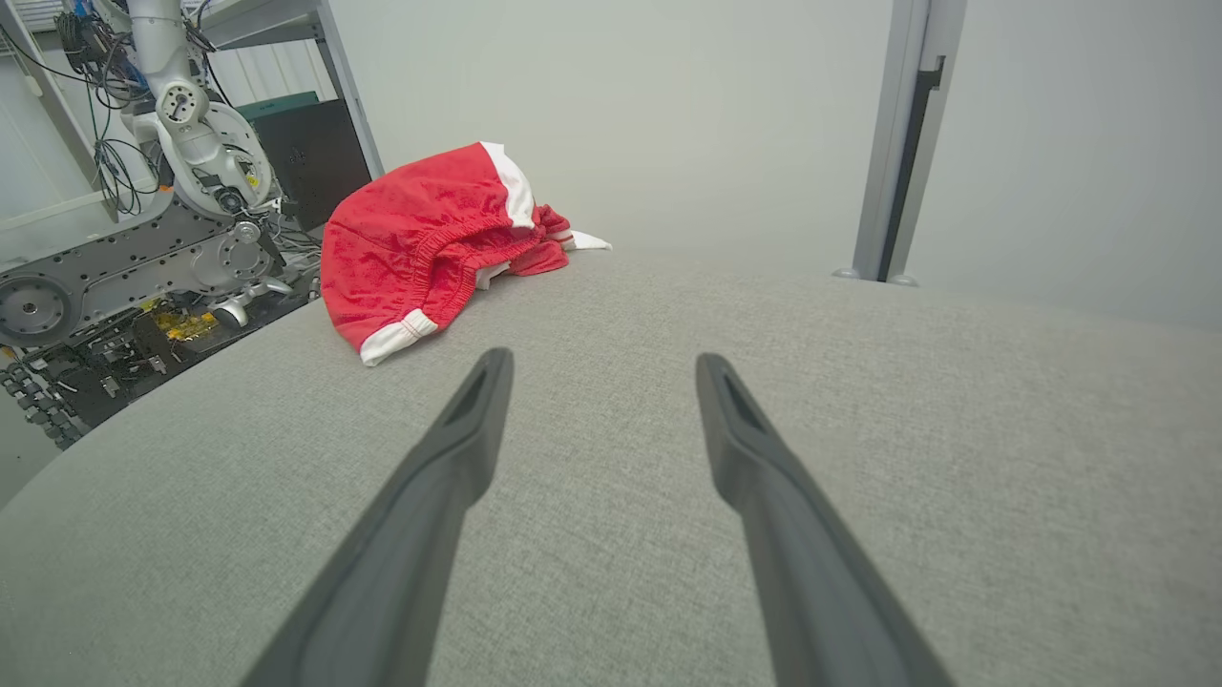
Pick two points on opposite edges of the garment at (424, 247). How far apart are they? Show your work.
Physical size ≈ 20.7 cm
Opposite edges: (323, 298), (531, 194)
Apparent size = √((531 - 323)² + (298 - 194)²) = 233 px
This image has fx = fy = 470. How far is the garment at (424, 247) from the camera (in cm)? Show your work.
Distance from the camera = focal length × physical size / apparent size = 470 × 20.7 / 233 = 41.8 cm
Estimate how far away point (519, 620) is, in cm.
17.6
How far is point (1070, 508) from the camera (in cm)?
17.8
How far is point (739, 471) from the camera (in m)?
0.081
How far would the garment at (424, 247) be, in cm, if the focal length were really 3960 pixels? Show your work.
Distance from the camera = focal length × physical size / apparent size = 3960 × 20.7 / 233 = 351.8 cm
